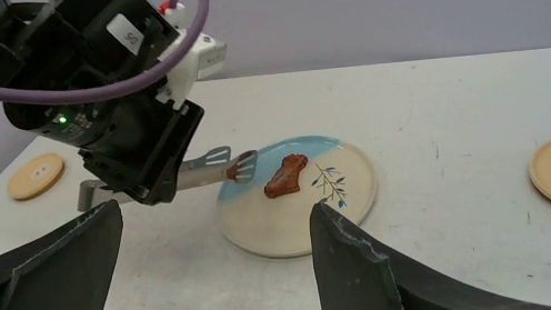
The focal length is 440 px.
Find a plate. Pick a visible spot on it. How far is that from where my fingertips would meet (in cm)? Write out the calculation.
Where the fingertips would meet: pixel (214, 214), depth ≈ 14.9 cm
Plate: pixel (270, 228), depth ≈ 53.0 cm
Ahead = object depth - fingertip depth = 53.0 - 14.9 = 38.1 cm
Right of the fingertips ≈ 5.2 cm
Down from the fingertips ≈ 6.0 cm
Total distance = √(ahead² + right² + down²) = √(38.1² + 5.2² + 6.0²) = 38.9 cm
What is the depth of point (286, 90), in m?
0.78
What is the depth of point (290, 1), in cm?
73.4
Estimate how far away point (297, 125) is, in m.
0.69
